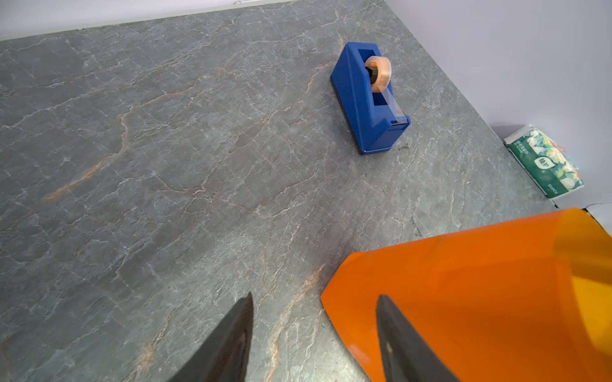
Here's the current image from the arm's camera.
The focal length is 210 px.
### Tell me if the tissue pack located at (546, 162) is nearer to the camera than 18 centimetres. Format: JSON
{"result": false}

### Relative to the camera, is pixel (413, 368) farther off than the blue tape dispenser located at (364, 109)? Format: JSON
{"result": false}

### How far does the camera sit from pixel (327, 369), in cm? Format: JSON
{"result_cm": 22.9}

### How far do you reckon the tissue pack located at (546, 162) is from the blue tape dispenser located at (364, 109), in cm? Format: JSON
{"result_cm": 43.7}

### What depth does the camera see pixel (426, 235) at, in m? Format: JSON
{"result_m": 0.329}

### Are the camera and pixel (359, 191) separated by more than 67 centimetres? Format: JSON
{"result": false}

